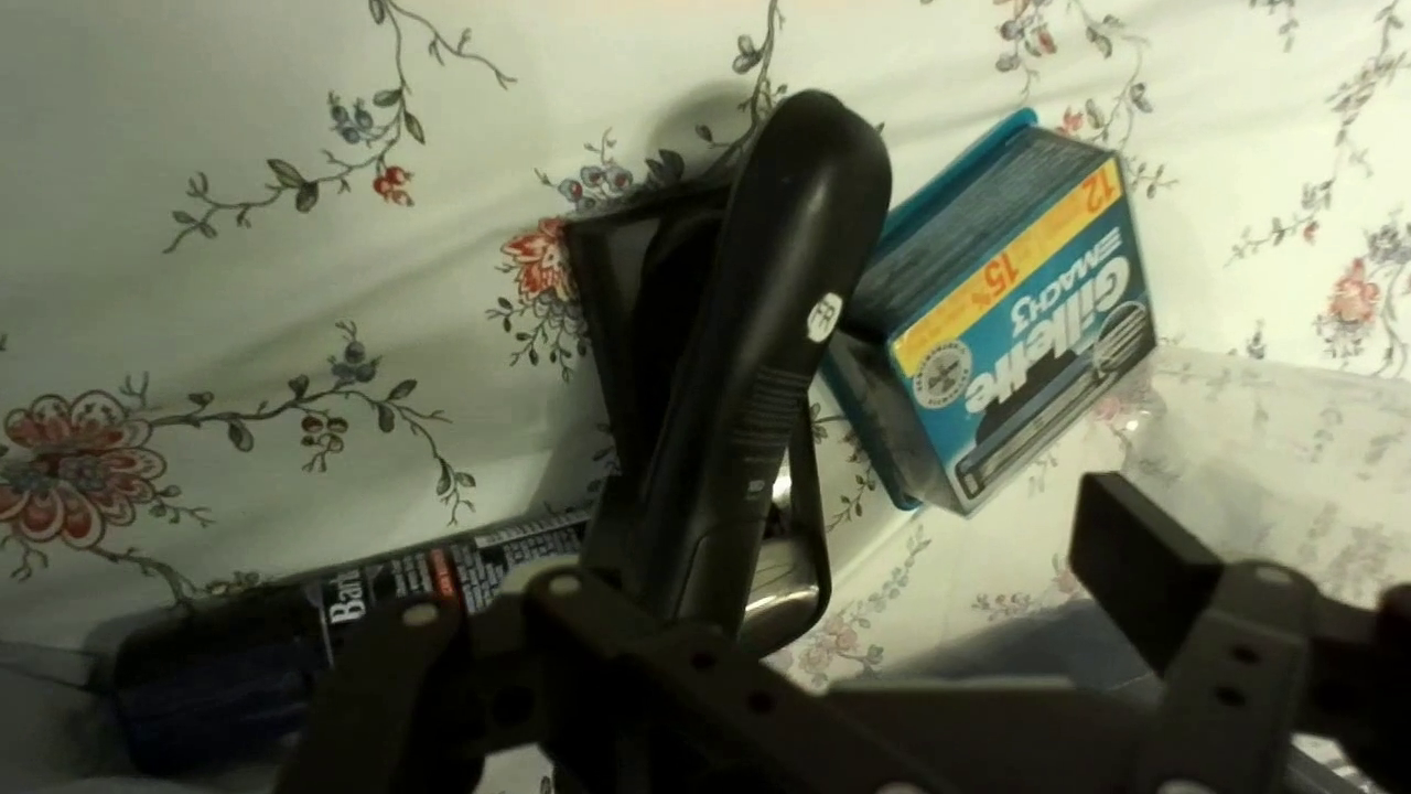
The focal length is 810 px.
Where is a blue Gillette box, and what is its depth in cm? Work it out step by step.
Position in the image: (1026, 321)
Endpoints: (856, 430), (1126, 191)
Size in pixels = sqrt((1126 - 856)**2 + (430 - 191)**2) = 361 px
Actual size ~ 10.5 cm
Distance from the camera = focal length * actual size / size in pixels = 810 * 10.5 / 361 = 23.6 cm
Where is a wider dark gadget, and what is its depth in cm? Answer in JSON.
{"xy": [786, 590], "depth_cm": 26.2}
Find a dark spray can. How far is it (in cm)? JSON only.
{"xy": [230, 652], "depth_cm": 19.4}
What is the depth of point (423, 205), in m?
0.191
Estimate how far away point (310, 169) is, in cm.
17.8
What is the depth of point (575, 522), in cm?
23.1
